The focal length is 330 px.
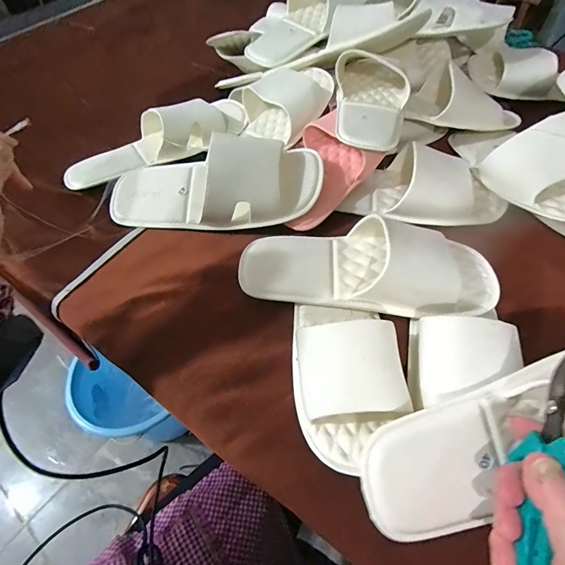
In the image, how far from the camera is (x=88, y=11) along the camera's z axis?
0.860m

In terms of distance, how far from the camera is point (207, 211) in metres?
0.401

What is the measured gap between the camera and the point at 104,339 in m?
0.357

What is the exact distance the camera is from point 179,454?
1.004 m

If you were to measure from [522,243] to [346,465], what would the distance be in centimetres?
33.9

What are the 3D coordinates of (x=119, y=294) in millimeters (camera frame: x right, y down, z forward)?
(-187, 13, 384)

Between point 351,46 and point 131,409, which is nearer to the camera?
point 351,46

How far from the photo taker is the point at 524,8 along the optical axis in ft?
5.503

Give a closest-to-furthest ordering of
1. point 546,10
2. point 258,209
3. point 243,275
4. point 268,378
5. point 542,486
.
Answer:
point 542,486, point 268,378, point 243,275, point 258,209, point 546,10

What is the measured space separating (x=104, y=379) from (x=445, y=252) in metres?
0.965

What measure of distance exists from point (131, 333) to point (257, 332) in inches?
5.30

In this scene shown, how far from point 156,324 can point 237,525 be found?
0.297 metres

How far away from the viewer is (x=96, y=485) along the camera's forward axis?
3.235 ft

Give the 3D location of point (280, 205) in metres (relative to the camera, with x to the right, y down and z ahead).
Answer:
(-0.002, -0.093, 0.402)

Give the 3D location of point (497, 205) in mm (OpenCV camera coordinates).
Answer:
(272, -97, 423)

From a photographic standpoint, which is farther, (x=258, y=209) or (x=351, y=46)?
(x=351, y=46)

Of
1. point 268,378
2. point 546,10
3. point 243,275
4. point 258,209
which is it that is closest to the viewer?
point 268,378

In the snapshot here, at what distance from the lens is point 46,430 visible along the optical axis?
1.044m

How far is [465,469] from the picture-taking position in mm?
245

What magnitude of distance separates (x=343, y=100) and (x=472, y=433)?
0.414 m

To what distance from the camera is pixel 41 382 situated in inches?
46.24

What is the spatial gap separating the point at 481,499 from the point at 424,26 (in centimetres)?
58.4

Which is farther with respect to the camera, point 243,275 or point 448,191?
point 448,191
